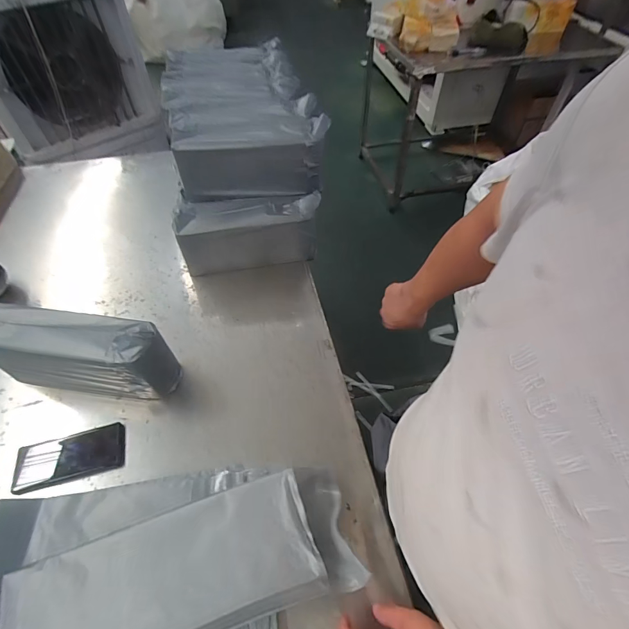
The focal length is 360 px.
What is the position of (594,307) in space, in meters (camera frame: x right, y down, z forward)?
(0.153, -0.004, 0.198)

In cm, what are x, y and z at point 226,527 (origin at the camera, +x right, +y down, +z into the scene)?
(-11.1, 26.8, 45.8)

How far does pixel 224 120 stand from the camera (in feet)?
2.553

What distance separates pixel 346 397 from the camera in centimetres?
68.1

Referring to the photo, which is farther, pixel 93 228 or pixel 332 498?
pixel 93 228

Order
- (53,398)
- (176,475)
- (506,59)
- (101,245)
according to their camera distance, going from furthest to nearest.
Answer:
(506,59), (101,245), (53,398), (176,475)

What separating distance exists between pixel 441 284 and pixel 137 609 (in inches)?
23.19

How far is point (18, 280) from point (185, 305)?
446 mm

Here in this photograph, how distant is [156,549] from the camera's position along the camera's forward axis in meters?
0.445

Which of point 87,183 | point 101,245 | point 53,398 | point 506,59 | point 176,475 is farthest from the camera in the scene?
point 506,59

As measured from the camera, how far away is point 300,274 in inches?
34.62

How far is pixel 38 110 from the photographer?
174.8 centimetres

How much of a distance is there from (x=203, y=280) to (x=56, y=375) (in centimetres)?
34.4

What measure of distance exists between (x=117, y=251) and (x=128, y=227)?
3.30 inches

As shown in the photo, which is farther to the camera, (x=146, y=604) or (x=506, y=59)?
(x=506, y=59)

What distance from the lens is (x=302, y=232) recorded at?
0.829 metres

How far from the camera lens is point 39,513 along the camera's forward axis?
1.785 ft

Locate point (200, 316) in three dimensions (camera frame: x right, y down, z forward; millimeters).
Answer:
(-248, 3, 792)

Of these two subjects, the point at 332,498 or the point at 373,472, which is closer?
the point at 332,498

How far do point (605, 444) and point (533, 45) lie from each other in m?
2.609

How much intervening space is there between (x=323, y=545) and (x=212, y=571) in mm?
153

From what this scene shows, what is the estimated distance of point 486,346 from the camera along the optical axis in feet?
0.880

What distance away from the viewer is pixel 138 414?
0.666 m
